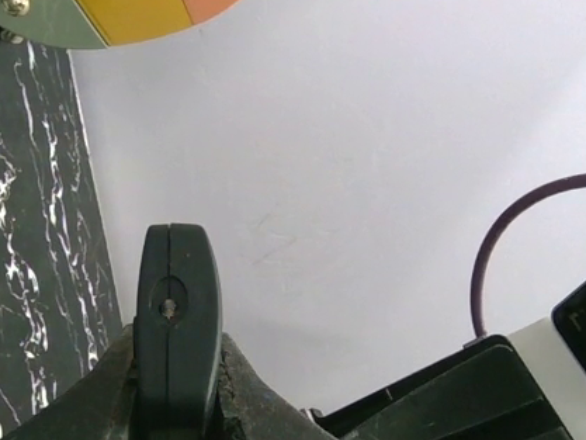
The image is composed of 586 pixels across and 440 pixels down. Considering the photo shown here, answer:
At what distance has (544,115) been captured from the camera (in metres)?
0.76

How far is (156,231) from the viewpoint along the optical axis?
99mm

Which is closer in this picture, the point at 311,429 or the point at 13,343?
the point at 311,429

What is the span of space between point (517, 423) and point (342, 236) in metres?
0.58

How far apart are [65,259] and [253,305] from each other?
0.965 feet

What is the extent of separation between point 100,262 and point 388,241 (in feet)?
1.18

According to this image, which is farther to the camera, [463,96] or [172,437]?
[463,96]

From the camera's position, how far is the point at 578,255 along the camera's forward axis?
2.597 ft

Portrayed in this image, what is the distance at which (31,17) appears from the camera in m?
0.48

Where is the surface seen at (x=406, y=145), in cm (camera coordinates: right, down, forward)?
(13.3, -8.8, 77.8)

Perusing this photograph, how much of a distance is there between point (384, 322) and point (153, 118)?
401 mm

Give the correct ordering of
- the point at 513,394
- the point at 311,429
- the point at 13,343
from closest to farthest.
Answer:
the point at 311,429 < the point at 513,394 < the point at 13,343

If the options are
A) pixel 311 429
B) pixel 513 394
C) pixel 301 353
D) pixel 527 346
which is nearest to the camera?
pixel 311 429

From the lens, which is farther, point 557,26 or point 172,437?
point 557,26

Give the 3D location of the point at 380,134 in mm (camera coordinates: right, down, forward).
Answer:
(101, -103, 778)

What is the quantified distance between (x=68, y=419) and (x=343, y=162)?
71.6 centimetres

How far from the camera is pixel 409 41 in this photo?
2.498 feet

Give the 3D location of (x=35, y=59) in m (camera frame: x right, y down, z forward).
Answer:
(-0.266, -0.167, 0.606)

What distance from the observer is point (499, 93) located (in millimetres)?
763

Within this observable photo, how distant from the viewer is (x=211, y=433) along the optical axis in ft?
0.32

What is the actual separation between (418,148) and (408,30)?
5.42 inches

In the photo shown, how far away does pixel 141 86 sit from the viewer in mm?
780

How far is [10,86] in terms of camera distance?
53.7 cm
